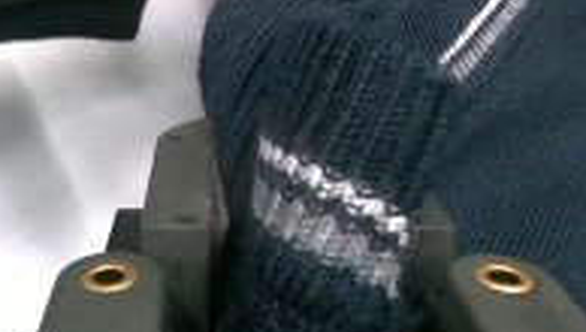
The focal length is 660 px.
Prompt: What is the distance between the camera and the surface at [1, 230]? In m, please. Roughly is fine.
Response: 0.17 m or so.

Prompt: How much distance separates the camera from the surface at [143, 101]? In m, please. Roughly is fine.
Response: Roughly 0.20 m from the viewpoint.

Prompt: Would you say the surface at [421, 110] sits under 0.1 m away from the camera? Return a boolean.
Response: true

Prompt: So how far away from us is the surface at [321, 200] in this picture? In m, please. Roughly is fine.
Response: 0.08 m, roughly.

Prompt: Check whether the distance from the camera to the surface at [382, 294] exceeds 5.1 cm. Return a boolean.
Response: true

